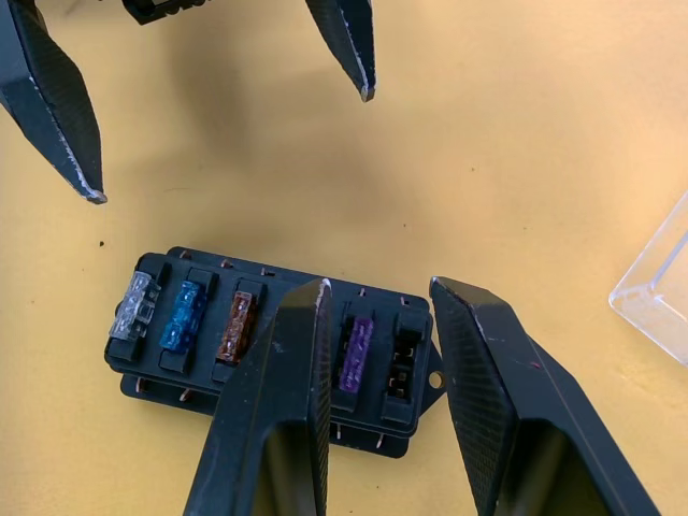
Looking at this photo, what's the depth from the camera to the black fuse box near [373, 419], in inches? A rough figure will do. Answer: 5 in
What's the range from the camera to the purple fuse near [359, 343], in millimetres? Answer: 123 mm
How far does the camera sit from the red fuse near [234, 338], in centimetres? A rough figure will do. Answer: 12 cm
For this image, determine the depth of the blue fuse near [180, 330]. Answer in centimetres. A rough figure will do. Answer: 12 cm
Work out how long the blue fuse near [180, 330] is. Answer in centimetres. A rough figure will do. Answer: 2 cm
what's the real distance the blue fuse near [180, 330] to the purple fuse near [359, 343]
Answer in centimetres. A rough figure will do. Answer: 5 cm
